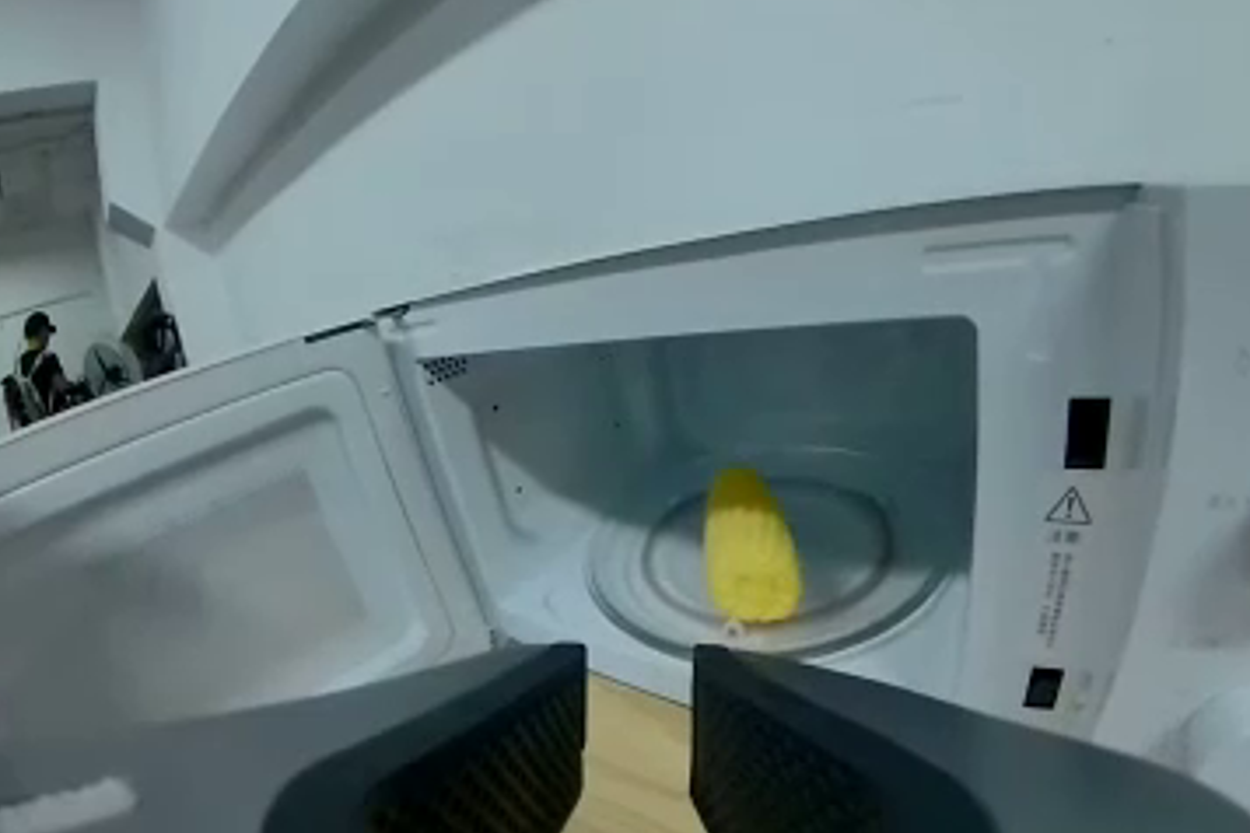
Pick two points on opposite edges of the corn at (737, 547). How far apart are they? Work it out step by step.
Physical size ≈ 4.8 cm
Edges: (705, 551), (792, 541)
Size in the image = √((792 - 705)² + (551 - 541)²) = 88 px
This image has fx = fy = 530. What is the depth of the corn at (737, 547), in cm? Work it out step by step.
Depth = focal length · physical size / size in the image = 530 · 4.8 / 88 = 28.9 cm
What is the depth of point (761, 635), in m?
0.275
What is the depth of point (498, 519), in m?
0.360
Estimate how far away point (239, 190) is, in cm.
140.7
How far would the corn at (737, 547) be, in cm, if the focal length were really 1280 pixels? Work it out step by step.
Depth = focal length · physical size / size in the image = 1280 · 4.8 / 88 = 69.8 cm
